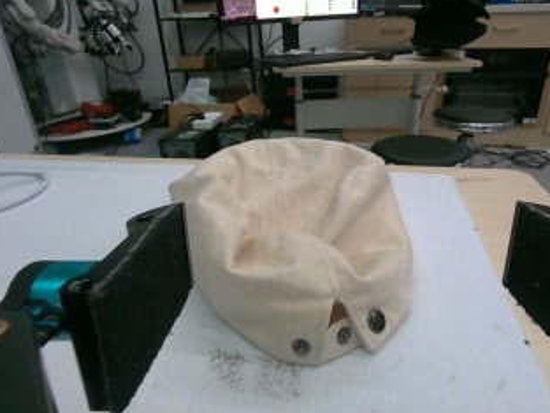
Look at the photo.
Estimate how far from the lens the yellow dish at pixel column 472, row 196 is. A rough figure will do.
I don't see a yellow dish.

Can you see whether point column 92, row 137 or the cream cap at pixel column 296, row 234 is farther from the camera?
Point column 92, row 137.

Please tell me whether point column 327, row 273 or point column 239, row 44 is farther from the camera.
Point column 239, row 44.

